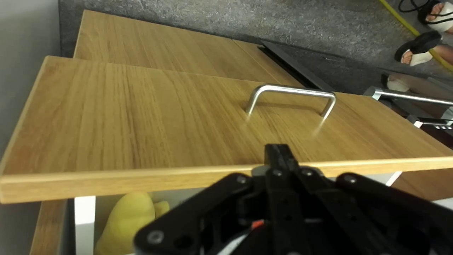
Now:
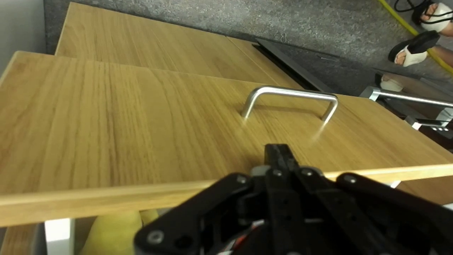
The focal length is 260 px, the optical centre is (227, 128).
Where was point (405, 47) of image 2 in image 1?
[409, 47]
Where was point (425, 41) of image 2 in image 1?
[427, 42]
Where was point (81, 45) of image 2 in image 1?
[96, 51]
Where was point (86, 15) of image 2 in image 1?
[99, 22]
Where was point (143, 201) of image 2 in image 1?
[158, 182]
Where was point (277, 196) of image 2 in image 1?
on the gripper
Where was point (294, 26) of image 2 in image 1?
[299, 28]
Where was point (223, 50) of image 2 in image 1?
[228, 52]
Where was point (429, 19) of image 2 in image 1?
[435, 18]
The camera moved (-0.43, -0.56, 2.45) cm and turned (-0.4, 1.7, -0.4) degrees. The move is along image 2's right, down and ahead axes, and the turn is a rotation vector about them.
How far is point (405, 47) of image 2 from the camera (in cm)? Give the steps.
Same point in image 1: (409, 47)
Lens distortion: small
Without the rotation = (409, 47) rotated by (0.4, -1.7, 0.4) degrees = (399, 48)
Disparity in x = 399 - 405 = -6 px, too small to triangulate
Estimated depth: about 136.0 cm
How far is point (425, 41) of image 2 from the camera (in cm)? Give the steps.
Same point in image 1: (427, 42)
Lens distortion: small
Without the rotation = (427, 42) rotated by (0.4, -1.7, 0.4) degrees = (416, 43)
Disparity in x = 416 - 425 = -9 px, too small to triangulate
Estimated depth: about 60.1 cm
